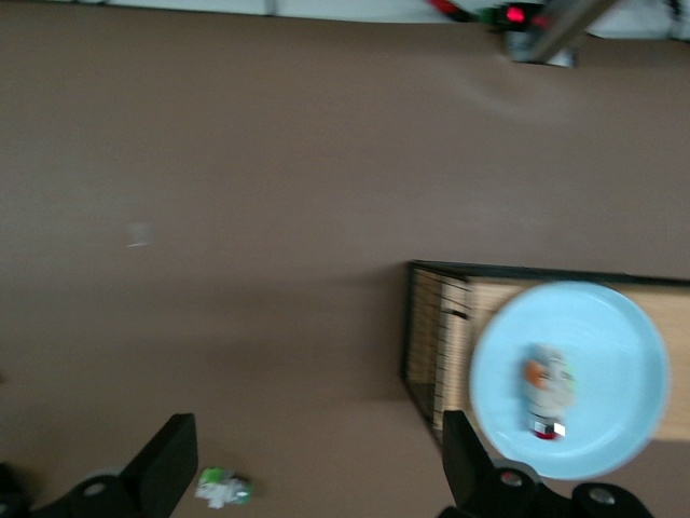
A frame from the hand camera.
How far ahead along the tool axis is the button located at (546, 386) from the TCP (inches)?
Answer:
8.5 inches.
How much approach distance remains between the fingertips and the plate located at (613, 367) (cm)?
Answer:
Still 23.1 centimeters.
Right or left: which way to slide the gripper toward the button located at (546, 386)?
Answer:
Easy: right.
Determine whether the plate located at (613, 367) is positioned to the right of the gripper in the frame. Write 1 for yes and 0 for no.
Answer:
1
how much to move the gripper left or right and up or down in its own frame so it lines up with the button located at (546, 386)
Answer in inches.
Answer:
Go 7.6 inches right and 2.8 inches down.
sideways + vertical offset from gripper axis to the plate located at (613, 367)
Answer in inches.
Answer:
Move the gripper 10.5 inches right and 2.3 inches down.
